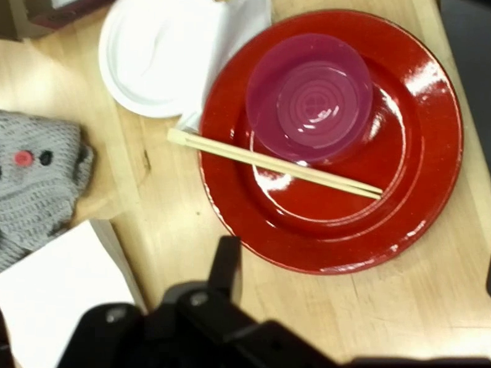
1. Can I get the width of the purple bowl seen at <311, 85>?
12.4 cm
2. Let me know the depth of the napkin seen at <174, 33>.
48.7 cm
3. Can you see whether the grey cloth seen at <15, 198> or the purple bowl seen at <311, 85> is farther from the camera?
the grey cloth
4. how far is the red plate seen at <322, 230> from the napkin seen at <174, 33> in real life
26.4 cm
